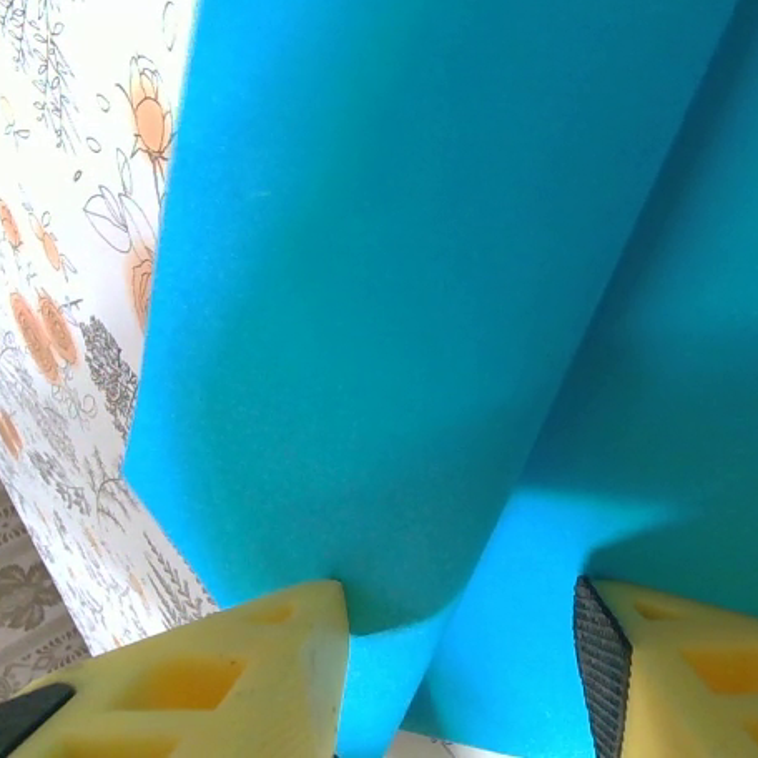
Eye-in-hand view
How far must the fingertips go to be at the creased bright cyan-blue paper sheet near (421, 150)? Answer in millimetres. 64mm
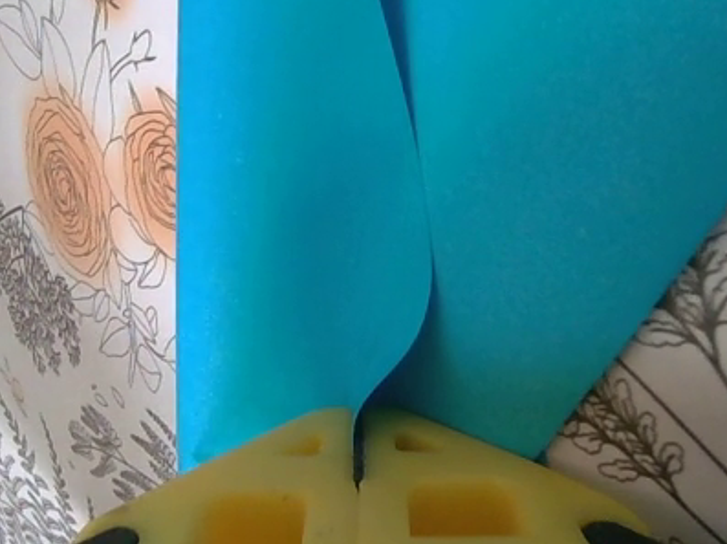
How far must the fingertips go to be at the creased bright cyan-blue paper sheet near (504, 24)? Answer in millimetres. 58mm
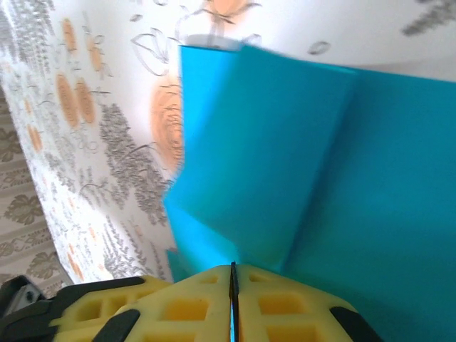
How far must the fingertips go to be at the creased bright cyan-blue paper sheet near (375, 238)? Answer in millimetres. 49mm
